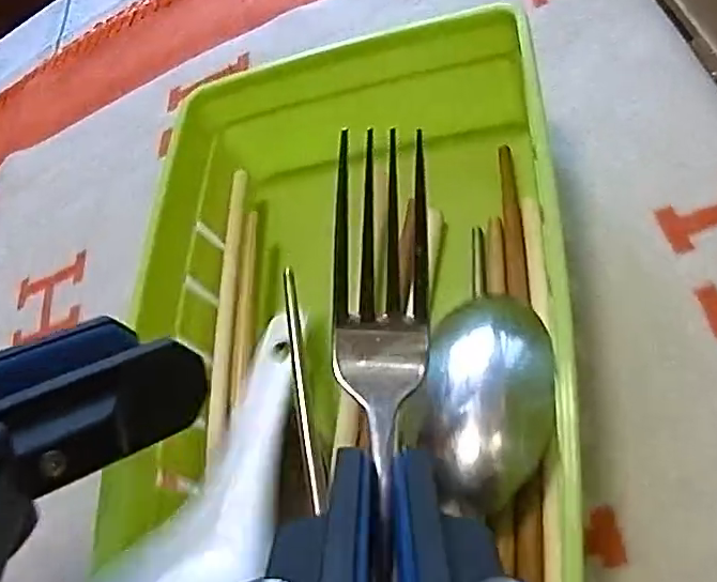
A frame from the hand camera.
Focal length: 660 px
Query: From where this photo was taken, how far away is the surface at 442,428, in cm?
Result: 15.8 cm.
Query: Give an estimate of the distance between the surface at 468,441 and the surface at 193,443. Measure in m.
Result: 0.082 m.
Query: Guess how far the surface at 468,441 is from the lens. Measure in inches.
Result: 6.0 in.
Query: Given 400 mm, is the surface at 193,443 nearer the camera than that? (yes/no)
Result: Yes.
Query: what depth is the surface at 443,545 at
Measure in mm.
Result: 90 mm.
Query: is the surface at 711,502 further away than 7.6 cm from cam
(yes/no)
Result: Yes.
